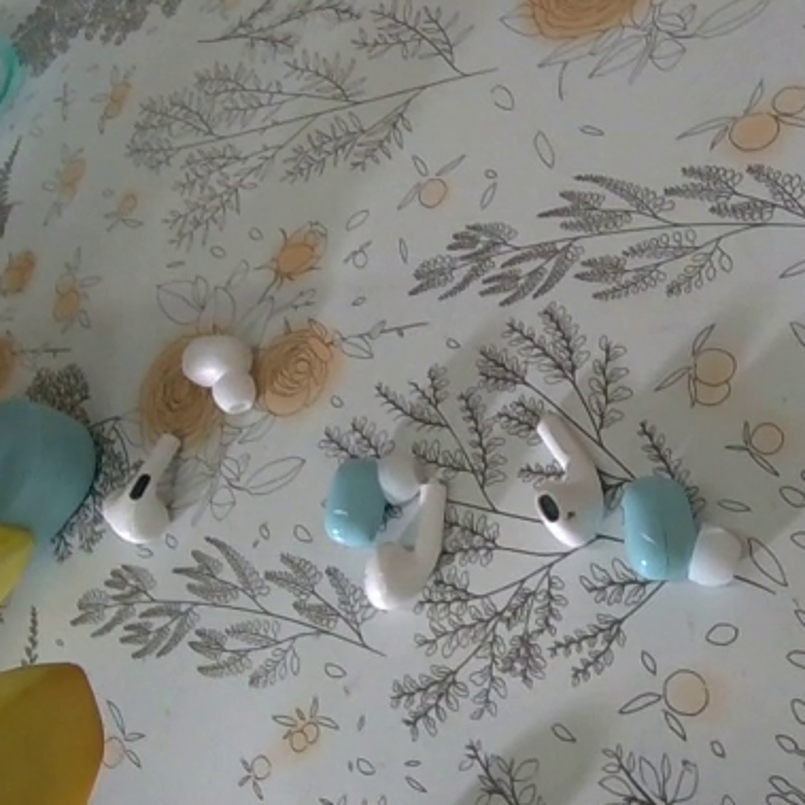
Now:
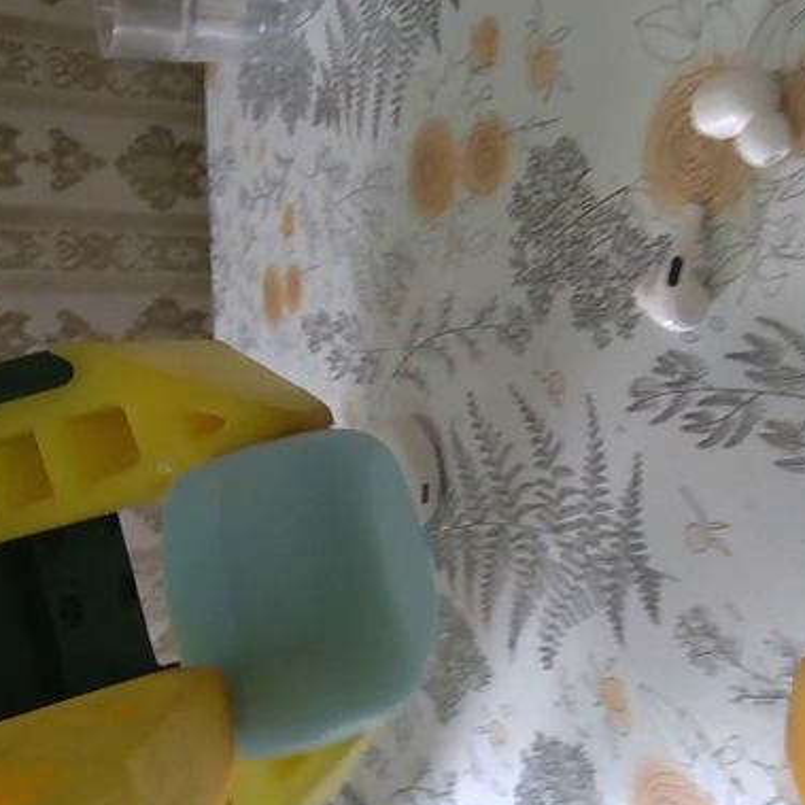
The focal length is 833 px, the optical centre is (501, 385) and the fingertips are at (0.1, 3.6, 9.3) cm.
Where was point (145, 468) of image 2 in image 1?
out of view
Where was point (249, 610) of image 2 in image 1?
out of view
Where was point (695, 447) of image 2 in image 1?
[130, 657]
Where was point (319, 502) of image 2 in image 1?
out of view
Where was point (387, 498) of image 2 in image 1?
out of view
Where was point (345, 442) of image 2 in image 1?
out of view
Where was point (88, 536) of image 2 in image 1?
out of view
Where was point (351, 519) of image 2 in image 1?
out of view
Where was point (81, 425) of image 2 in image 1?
out of view
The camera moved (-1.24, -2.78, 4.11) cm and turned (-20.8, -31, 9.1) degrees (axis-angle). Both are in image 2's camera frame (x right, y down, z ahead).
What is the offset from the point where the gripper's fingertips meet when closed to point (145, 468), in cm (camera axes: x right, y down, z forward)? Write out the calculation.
Same point in image 1: out of view, so can't triangulate
Depth ≈ 12.0 cm
Right of the camera = (x − centre x) × depth / focal length = (145 − 501) × 12.0 / 833 = -5.1 cm
Down from the camera = (y − centre y) × depth / focal length = (468 − 385) × 12.0 / 833 = 1.2 cm
From the fingertips = (right, down, depth) − fingertips = (-5.1, 1.2, 12.0) − (0.1, 3.6, 9.3) = (-5.2, -2.4, 2.7) cm
If I closed now, would that point be between the fingertips? no
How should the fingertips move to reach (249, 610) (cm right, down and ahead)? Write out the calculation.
Same point in image 1: out of view, so can't triangulate
Depth ≈ 9.8 cm
Right of the camera = (x − centre x) × depth / focal length = (249 − 501) × 9.8 / 833 = -3.0 cm
Down from the camera = (y − centre y) × depth / focal length = (610 − 385) × 9.8 / 833 = 2.6 cm
From the fingertips = (right, down, depth) − fingertips = (-3.0, 2.6, 9.8) − (0.1, 3.6, 9.3) = (-3.1, -1.0, 0.5) cm
If I closed now, would that point be between the fingertips? maybe
